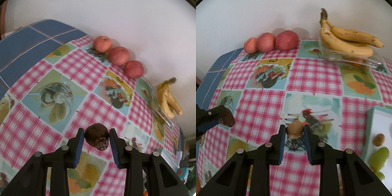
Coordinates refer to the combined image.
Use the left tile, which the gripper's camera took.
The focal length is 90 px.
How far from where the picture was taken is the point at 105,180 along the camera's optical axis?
6.07 inches

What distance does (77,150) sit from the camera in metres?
0.07

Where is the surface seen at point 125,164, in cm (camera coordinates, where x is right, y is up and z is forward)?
(2.3, -5.4, 5.9)

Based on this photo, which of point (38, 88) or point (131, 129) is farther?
point (131, 129)

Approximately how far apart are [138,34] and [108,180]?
19.91 inches

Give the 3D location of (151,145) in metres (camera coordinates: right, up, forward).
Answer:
(0.192, -0.163, 0.258)

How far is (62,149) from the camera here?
0.07 meters

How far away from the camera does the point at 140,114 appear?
28.5 cm

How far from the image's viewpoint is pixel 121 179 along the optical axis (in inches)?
6.68

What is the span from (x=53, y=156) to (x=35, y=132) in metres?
0.11

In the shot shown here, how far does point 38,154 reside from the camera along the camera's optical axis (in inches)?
2.26

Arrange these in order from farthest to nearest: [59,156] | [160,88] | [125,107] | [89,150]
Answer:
[160,88]
[125,107]
[89,150]
[59,156]

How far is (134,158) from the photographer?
5.9cm

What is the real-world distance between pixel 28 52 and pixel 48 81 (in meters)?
0.14

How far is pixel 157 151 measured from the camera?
0.25 meters

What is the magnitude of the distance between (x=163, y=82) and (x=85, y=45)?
0.34m

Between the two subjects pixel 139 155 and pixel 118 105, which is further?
pixel 118 105

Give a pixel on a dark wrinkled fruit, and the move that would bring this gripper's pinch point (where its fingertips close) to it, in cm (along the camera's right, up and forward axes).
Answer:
[97, 138], offset (0.3, -0.4, -1.8)

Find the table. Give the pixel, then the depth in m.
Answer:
(78, 68), 0.250 m
